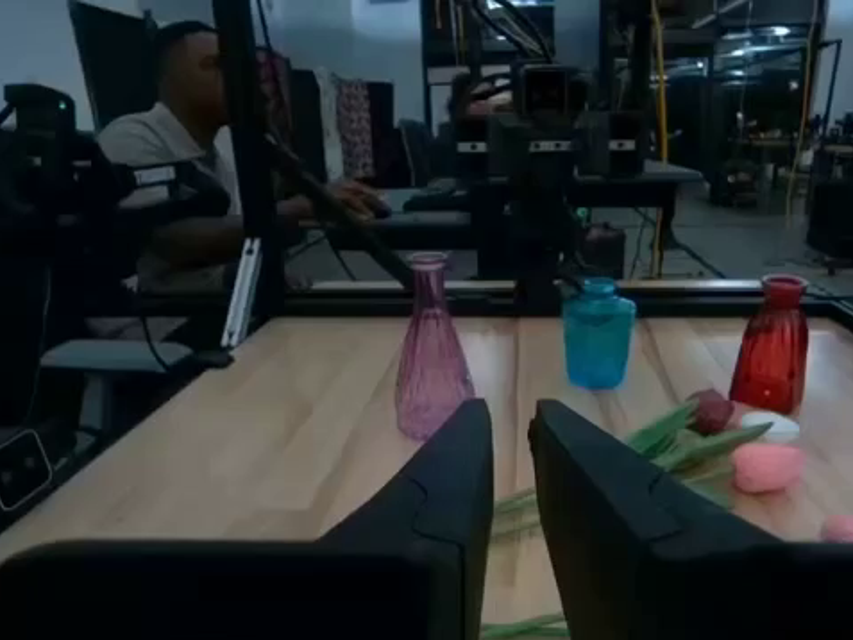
**The vases at (x=601, y=331) — left of the gripper or not?
Options: Yes | No**
No

**What's the forward offset of the vases at (x=601, y=331) from the fingertips along the tool axis?
Options: 182.6 centimeters | 83.8 centimeters | 17.7 centimeters | 38.5 centimeters**
38.5 centimeters

